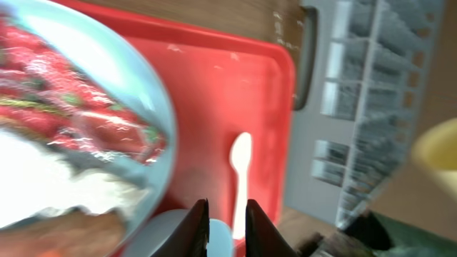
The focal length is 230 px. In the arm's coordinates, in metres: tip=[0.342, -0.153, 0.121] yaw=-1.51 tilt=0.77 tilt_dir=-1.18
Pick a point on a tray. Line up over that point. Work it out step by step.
Tray: at (227, 72)
Spot straight below the gripper: (124, 145)
Gap right in the picture ≈ 0.118 m
Gap up in the picture ≈ 0.058 m
Picture right, in the arm's axes = (cos(yaw), sin(yaw)) = (cos(-1.51), sin(-1.51)) = (0.061, -0.998)
Picture up, in the arm's axes = (-sin(yaw), cos(yaw)) = (0.998, 0.061)
Move = gap right · picture right + gap up · picture up = 0.118 · (0.061, -0.998) + 0.058 · (0.998, 0.061) = (0.065, -0.114) m
Target = tip + move = (0.342, -0.153) + (0.065, -0.114) = (0.407, -0.267) m
Length of the move = √(0.065² + (-0.114)²) = 0.131 m
Already lined up (within 0.02 m)? 0.131 ≥ 0.02, so no
